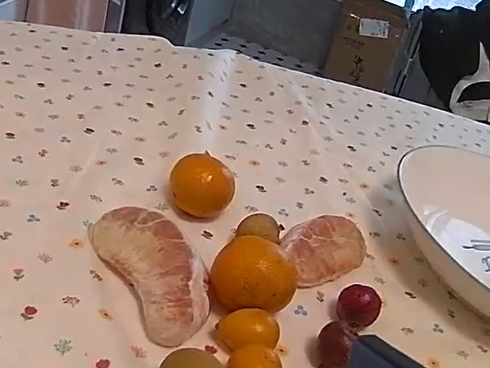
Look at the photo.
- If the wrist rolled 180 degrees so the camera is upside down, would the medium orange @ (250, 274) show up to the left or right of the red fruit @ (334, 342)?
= right
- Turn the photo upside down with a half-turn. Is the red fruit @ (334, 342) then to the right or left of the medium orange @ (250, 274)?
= left
